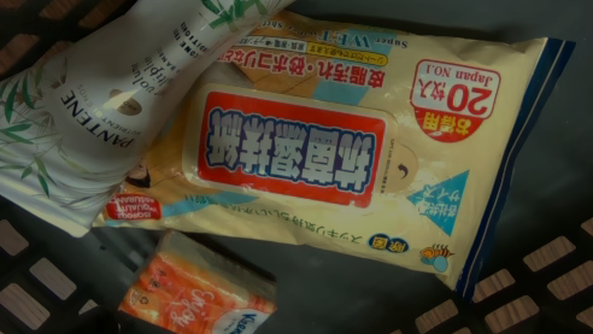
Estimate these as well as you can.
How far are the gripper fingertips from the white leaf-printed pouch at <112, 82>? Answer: Approximately 11.0 cm.
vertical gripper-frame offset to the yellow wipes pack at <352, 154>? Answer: Up: 1.0 cm.
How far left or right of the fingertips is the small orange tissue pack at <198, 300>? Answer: Left: 6.5 cm.
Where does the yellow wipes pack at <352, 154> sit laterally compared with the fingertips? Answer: Right: 1.6 cm.
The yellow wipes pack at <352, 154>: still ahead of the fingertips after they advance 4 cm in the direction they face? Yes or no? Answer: Yes.
